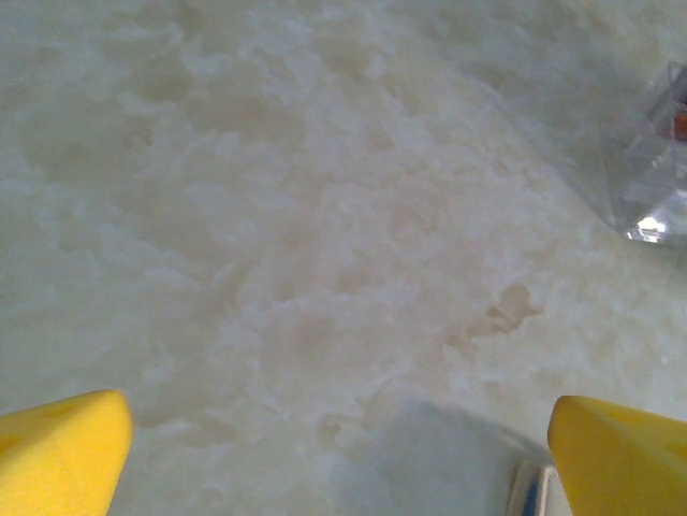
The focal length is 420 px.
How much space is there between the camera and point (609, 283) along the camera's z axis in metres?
0.314

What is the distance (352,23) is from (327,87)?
0.227 feet

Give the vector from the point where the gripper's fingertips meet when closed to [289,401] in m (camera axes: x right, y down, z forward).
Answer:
(-0.027, 0.043, 0.139)

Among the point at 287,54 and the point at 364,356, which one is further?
the point at 287,54

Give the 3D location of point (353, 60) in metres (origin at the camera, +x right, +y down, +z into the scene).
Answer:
(0.013, -0.152, 0.319)

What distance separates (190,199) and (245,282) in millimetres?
61

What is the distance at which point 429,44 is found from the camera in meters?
0.344

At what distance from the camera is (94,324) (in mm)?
220

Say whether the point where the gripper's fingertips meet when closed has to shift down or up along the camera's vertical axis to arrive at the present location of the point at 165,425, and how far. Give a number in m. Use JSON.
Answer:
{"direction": "down", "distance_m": 0.049}

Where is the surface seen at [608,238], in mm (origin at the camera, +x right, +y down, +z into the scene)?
(213, -18, 328)

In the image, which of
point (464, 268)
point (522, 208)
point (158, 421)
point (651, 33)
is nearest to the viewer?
point (158, 421)

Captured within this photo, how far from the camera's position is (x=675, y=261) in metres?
0.338

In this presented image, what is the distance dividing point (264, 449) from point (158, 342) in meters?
0.080

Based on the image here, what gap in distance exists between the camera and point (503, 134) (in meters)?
0.334

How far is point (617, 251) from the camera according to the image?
1.071 ft

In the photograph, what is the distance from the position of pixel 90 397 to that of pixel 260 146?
8.51 inches

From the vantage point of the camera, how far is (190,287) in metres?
0.238

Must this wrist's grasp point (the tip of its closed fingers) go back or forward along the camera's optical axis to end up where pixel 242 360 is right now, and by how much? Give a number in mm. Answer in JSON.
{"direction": "forward", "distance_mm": 139}

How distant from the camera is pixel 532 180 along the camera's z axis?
0.327 m

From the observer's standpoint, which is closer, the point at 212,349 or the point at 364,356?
the point at 212,349

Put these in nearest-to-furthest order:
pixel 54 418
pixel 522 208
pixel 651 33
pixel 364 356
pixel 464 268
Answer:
1. pixel 54 418
2. pixel 364 356
3. pixel 464 268
4. pixel 522 208
5. pixel 651 33

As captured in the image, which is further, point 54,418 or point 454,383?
point 454,383

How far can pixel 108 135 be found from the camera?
25.3 cm

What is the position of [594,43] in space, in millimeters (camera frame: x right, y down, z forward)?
(247, -209, 400)

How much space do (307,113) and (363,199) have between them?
0.073 metres

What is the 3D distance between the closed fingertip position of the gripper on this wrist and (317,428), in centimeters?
15.0

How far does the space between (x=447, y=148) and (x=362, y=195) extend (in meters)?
0.082
